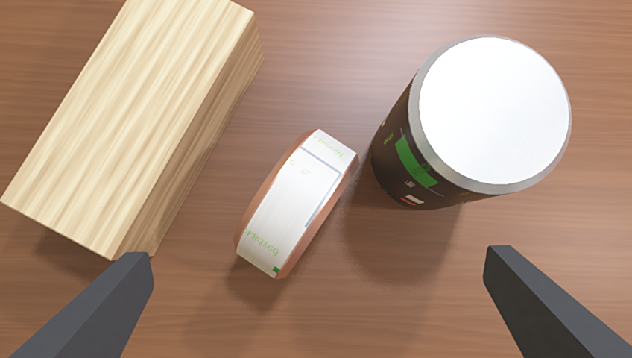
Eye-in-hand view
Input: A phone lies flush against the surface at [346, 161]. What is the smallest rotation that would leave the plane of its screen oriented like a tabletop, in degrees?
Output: 45
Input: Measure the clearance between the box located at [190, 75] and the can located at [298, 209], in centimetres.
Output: 5
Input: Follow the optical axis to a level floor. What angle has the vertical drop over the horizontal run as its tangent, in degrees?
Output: 82
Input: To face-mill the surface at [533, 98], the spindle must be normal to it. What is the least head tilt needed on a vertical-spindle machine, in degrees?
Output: 0
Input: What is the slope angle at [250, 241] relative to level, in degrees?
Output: 47
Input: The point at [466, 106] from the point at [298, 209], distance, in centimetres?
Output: 9
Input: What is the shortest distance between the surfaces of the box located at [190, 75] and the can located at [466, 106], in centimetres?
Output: 9
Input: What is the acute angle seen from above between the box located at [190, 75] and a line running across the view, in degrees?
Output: 63
